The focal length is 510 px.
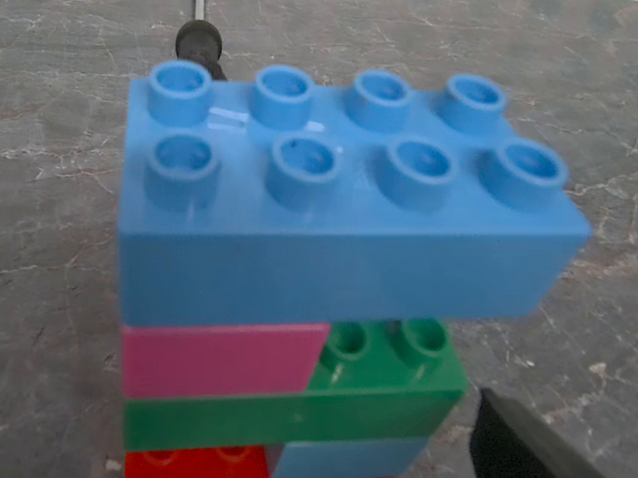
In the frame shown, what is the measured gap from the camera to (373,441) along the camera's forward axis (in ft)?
0.373

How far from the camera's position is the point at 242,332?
3.03 inches

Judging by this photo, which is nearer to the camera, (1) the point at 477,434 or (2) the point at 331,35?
(1) the point at 477,434

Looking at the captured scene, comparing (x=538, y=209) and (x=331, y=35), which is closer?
(x=538, y=209)

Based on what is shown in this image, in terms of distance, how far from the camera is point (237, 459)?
0.386ft

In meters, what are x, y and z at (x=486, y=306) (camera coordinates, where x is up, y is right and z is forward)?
(-0.009, 0.024, 0.084)

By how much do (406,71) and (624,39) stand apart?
213 mm

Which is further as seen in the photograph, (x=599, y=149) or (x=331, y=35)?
(x=331, y=35)

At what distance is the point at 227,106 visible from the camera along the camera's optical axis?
74 mm

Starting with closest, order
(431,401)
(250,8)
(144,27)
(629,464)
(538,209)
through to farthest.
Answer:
(538,209) < (431,401) < (629,464) < (144,27) < (250,8)

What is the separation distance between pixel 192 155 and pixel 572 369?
0.551 ft

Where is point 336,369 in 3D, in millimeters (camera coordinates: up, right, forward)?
(-21, 2, 98)

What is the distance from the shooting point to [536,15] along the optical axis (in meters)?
0.417

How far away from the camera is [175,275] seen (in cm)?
6.4

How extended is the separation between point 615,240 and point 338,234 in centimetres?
21.6

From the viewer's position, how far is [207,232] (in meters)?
0.061

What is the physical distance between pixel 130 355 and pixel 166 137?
0.033 m

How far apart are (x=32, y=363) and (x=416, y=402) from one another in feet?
0.343

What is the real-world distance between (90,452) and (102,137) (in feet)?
0.402

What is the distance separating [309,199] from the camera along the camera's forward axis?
0.211 feet

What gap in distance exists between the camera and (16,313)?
145 mm

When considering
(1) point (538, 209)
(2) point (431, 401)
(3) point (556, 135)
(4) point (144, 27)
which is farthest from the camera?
(3) point (556, 135)

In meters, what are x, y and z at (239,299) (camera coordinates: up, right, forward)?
(-0.008, -0.011, 0.071)
